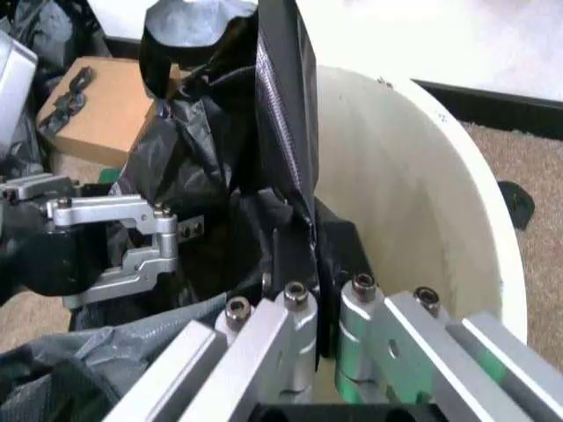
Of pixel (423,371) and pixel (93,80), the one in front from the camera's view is pixel (423,371).
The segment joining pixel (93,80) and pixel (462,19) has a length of 732 mm.
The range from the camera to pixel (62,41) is 690 mm.
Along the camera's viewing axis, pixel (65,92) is 651 mm out.
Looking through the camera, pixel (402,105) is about 208 mm away.
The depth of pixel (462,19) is 407 mm.
